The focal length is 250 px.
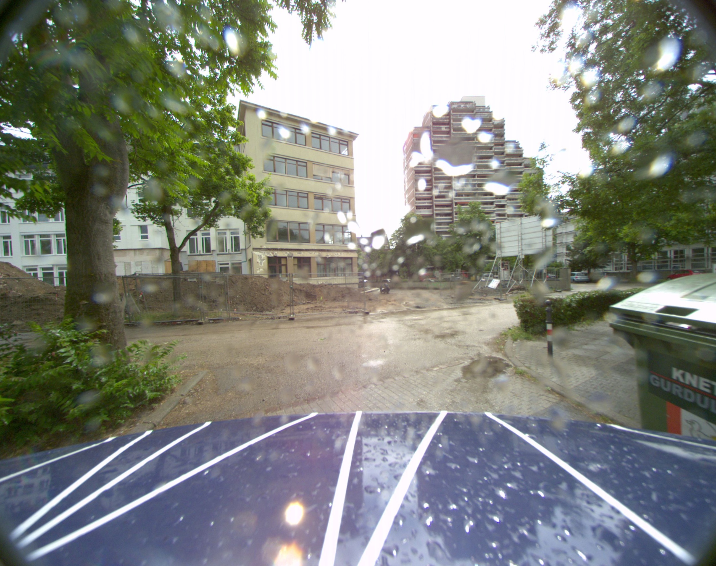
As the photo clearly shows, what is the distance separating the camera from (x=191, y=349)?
6.78 metres

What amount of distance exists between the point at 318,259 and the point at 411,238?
689 inches

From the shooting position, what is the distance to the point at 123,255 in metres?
29.4

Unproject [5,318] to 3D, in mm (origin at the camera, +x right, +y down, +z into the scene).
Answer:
(-13801, 1275, 9799)

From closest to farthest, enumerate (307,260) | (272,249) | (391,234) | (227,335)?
1. (227,335)
2. (272,249)
3. (307,260)
4. (391,234)

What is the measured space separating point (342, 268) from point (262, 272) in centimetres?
1304

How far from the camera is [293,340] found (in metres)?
7.60

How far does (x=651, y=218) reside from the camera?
31.9 ft

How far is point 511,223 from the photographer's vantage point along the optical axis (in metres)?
24.7

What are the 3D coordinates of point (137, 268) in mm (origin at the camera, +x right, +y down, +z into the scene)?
(-25986, -2068, 29467)

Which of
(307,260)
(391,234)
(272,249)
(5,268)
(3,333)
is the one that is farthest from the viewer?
(391,234)

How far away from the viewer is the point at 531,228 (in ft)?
76.1

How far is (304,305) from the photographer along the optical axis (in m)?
17.0

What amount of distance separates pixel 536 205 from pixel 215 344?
10826mm

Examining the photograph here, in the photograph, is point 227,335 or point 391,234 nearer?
point 227,335

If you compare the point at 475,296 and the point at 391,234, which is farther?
the point at 391,234

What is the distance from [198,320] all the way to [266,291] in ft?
19.3

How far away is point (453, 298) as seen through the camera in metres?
17.9

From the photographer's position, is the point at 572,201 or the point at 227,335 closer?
the point at 572,201

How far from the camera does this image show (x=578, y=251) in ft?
133

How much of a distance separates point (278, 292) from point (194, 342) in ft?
31.5

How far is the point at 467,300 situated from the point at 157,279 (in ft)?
52.8

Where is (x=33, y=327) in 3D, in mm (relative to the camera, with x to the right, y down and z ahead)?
(-12531, 1620, 9680)
